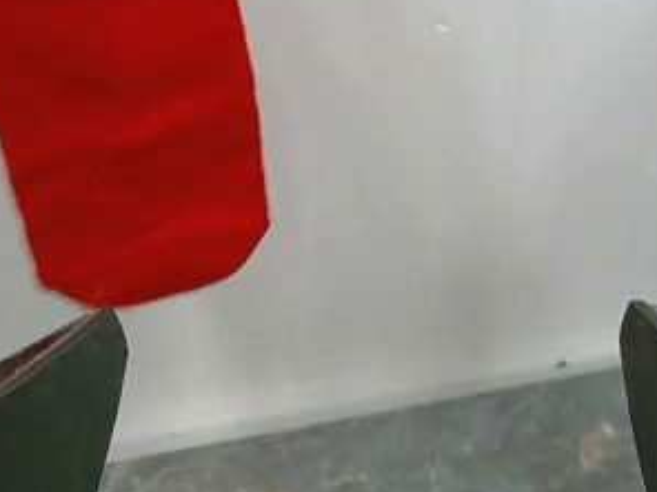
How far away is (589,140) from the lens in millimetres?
437

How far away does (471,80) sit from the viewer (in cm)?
41.0

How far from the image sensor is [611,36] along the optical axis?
16.14 inches

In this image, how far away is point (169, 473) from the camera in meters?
0.438

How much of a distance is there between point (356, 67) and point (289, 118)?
39 millimetres

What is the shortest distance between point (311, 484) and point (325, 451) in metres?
0.022

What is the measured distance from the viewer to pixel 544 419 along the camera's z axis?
450mm

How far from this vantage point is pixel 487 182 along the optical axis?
440 millimetres

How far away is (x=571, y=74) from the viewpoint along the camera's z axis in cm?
41.7

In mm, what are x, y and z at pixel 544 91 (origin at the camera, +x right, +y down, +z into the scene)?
(106, -76, 419)

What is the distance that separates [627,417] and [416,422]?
11.0cm

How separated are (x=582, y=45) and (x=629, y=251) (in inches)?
5.07

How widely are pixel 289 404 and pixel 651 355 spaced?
1.168ft

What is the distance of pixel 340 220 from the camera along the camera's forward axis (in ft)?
1.429

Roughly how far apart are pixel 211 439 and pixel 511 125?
8.73 inches

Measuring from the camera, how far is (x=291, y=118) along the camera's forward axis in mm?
404

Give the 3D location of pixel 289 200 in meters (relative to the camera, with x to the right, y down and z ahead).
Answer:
(-0.018, -0.022, 0.426)

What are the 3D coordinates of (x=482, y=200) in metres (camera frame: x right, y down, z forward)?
(0.080, -0.024, 0.445)
